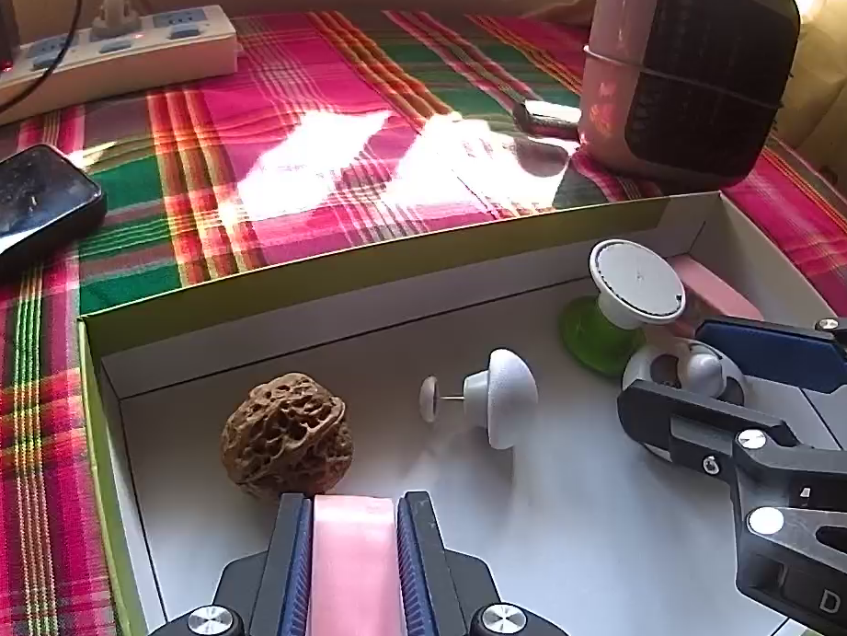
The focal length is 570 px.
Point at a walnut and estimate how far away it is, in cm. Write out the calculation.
Location: (287, 440)
Edge pixels: (220, 443), (349, 428)
Apparent span = √((349 − 220)² + (443 − 428)²) = 130 px
Real span ≈ 3.0 cm
Distance = focal length × real span / apparent span = 570 × 3.0 / 130 = 13.2 cm
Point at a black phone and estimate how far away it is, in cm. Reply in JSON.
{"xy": [21, 207], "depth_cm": 19.3}
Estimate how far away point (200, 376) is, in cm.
15.8
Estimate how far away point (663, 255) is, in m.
0.21
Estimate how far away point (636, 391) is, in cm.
14.4
